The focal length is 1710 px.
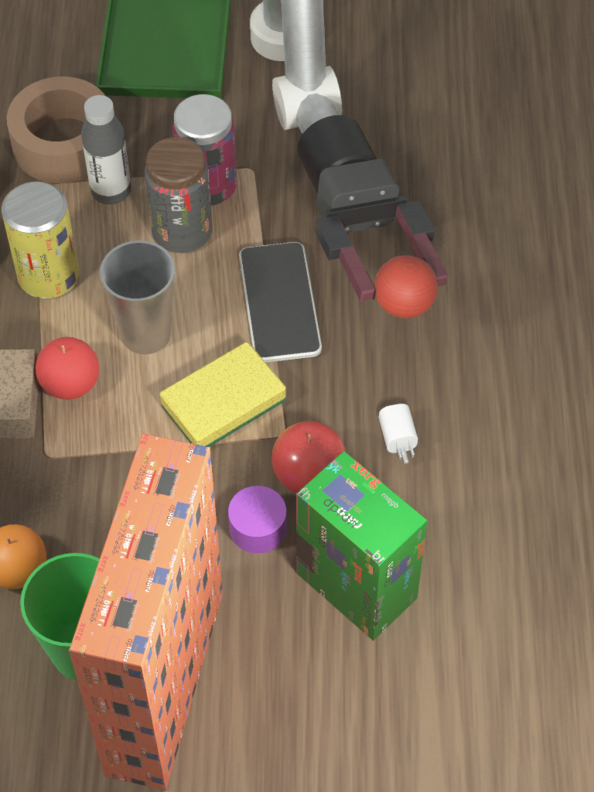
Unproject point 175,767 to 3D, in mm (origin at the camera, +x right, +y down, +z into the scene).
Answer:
(-110, 334, 1542)

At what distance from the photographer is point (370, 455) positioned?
1714 mm

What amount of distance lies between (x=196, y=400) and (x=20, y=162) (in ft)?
1.26

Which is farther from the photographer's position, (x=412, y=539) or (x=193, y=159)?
(x=193, y=159)

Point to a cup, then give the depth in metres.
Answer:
(140, 280), 1.758 metres

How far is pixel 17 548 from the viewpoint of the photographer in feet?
5.24

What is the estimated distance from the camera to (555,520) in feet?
5.50

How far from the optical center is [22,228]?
1713 mm

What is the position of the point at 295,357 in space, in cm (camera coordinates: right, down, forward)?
(-0.2, -4.0, 176.9)

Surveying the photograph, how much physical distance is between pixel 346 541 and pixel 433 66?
72.1 cm

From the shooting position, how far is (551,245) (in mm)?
1854

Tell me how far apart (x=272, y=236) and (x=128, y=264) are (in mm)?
196

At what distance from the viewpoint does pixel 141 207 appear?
187.9 centimetres

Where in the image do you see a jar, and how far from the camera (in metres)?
[179, 195], 1.756 metres

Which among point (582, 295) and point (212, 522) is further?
point (582, 295)

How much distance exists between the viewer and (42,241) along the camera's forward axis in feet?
5.67

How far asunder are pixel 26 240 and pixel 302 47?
36.4 cm

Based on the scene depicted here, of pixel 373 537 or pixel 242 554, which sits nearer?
pixel 373 537

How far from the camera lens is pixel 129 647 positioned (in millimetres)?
1304
